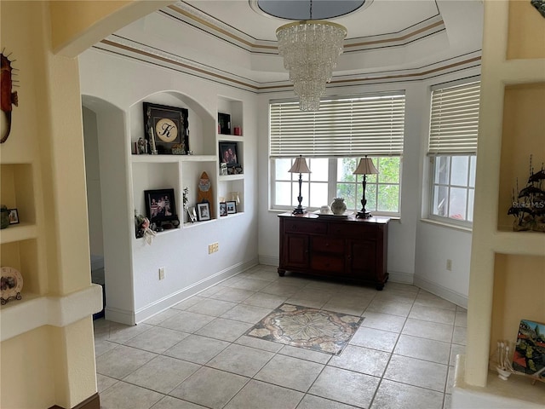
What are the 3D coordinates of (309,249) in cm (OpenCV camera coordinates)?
(48, 58, 512)

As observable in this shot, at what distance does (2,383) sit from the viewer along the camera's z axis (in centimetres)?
209

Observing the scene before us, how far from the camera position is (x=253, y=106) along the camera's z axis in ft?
18.4

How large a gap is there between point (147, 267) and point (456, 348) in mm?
2908

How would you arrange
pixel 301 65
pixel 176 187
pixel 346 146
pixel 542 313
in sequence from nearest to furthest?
pixel 542 313
pixel 301 65
pixel 176 187
pixel 346 146

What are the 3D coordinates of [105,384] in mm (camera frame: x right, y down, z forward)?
(-1188, 1278, 2807)

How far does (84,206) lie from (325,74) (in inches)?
88.3

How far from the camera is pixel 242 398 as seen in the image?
2.65 metres

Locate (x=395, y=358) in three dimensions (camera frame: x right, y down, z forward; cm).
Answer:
(98, 123, 316)

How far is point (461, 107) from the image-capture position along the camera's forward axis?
4.25 m

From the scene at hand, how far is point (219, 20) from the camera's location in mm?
3828

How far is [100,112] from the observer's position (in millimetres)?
3627

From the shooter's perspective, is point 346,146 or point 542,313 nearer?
point 542,313

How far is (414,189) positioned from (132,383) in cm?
371

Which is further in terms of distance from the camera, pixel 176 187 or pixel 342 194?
pixel 342 194

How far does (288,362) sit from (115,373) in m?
1.30

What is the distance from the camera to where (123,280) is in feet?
12.4

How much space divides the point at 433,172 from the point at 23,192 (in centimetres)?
417

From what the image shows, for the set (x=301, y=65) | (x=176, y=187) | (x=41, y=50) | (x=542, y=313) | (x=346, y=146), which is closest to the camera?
(x=542, y=313)

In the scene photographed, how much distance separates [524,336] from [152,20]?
344cm

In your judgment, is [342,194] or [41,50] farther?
[342,194]

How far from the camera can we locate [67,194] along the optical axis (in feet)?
7.43

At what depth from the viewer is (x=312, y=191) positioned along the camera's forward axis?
562 cm
